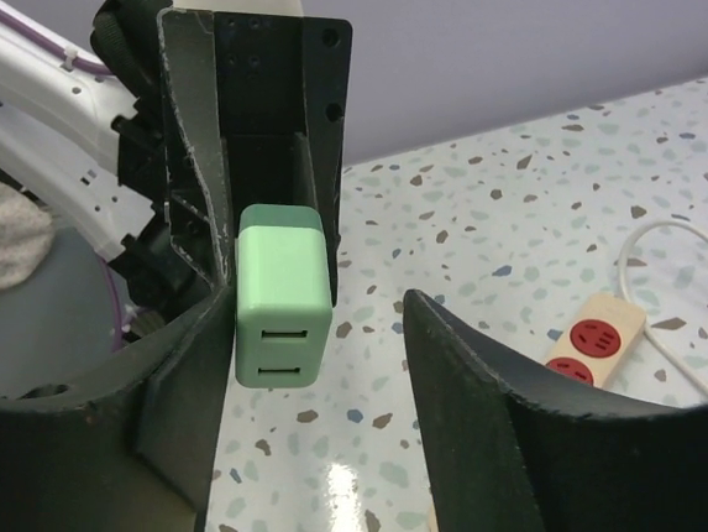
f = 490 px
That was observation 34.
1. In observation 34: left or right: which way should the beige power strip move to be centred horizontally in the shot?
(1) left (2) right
1
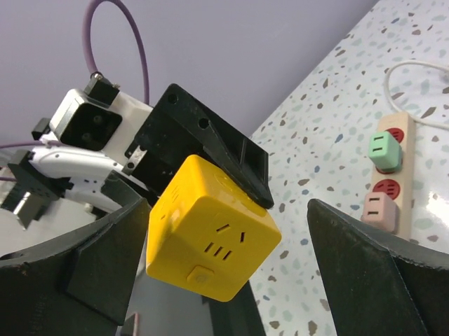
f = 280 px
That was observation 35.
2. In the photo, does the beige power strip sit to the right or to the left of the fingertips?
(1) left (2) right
2
